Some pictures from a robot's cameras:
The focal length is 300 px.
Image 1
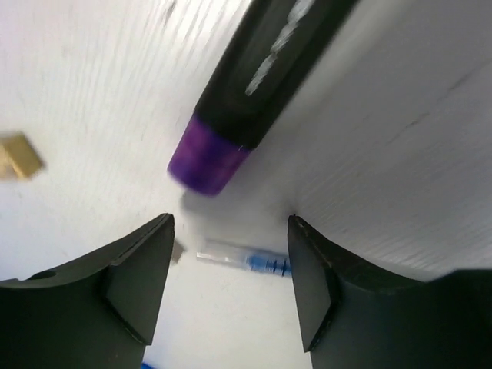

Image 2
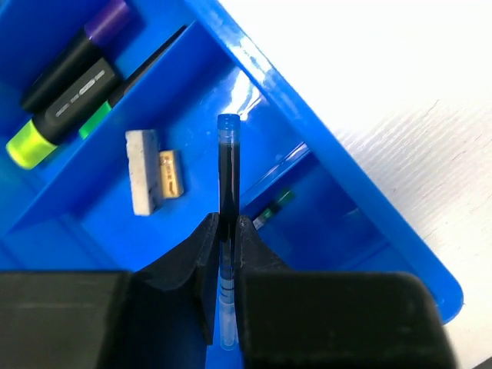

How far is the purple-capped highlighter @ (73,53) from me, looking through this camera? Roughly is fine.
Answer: 197 millimetres
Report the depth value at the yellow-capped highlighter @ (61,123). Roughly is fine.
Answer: 212 millimetres
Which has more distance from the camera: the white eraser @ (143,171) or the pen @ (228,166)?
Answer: The white eraser
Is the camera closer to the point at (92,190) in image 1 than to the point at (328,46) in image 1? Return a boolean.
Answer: False
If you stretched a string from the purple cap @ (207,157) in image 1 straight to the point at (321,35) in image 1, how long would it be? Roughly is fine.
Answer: 56 millimetres
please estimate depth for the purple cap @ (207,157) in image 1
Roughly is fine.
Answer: 114 millimetres
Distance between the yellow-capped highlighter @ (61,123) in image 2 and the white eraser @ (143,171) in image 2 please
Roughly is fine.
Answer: 79 millimetres
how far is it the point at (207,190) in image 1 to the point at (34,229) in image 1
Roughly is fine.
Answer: 161 millimetres
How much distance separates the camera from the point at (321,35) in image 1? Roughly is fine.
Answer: 86 millimetres
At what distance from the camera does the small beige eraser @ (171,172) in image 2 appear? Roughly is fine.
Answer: 207 millimetres
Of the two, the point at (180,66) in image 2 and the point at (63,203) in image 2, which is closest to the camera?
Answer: The point at (180,66) in image 2
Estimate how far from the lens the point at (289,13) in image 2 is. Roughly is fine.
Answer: 190 millimetres
